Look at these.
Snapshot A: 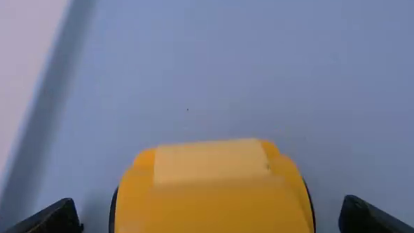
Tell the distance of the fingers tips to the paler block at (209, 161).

0.024 m

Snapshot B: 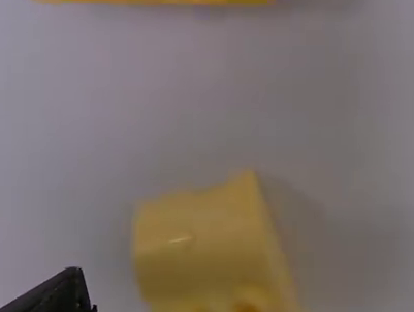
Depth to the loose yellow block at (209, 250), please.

0.086 m

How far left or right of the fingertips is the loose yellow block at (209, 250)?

left 0.012 m

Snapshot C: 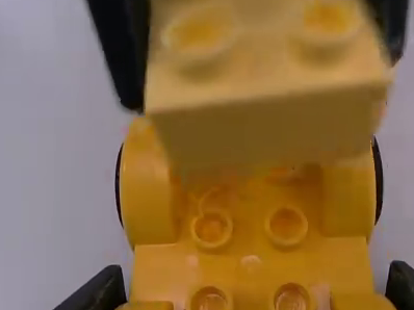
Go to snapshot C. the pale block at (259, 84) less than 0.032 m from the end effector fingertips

no

